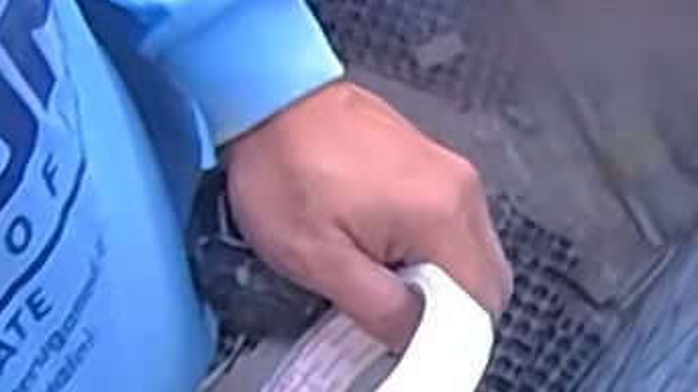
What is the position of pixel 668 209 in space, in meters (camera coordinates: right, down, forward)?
(0.368, 0.015, 1.482)

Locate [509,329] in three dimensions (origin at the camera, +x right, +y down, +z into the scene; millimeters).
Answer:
(179, 149, 1440)

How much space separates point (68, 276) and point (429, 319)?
0.426 ft

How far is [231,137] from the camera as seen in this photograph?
46.7 centimetres

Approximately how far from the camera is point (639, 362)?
1.252 meters

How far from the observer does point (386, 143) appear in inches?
18.33

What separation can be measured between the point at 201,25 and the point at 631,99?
1.118 meters

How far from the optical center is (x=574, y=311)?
1.495 m

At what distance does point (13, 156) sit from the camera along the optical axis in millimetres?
312

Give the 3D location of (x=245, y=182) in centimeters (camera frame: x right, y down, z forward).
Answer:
(-3.7, -0.5, 46.0)

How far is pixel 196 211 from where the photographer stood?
0.504 metres

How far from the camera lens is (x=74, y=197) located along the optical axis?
34.5 centimetres

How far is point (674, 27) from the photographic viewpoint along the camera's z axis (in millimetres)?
1492

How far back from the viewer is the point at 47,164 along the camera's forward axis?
0.328 meters

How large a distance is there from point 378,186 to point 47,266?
14.2cm
